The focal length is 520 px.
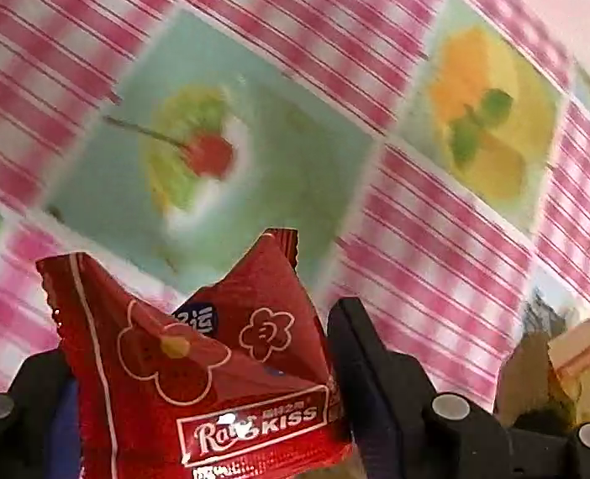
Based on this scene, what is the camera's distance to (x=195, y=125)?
210mm

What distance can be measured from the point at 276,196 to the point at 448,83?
13.4cm

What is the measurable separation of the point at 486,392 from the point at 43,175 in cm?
24.7

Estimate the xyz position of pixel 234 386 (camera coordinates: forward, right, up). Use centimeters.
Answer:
(8.6, -1.0, -2.5)

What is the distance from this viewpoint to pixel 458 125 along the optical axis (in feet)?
0.924

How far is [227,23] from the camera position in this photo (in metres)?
0.225

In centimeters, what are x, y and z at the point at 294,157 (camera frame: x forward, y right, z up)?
(23.0, 0.0, 3.7)

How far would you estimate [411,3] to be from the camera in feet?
0.911

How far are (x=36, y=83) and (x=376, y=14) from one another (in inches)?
7.30

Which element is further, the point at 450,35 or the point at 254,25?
the point at 450,35

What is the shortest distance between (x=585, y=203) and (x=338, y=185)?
21.2cm

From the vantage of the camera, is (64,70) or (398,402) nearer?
(398,402)

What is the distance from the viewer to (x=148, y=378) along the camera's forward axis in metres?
0.083

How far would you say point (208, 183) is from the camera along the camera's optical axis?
0.685ft

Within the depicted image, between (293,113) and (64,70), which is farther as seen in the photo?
(293,113)

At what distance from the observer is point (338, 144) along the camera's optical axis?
24.3 centimetres

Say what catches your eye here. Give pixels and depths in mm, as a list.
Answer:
- red snack packet (198, 398): 84 mm
- worktop (83, 37): 191 mm

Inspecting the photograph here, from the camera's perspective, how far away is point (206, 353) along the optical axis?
0.283 feet
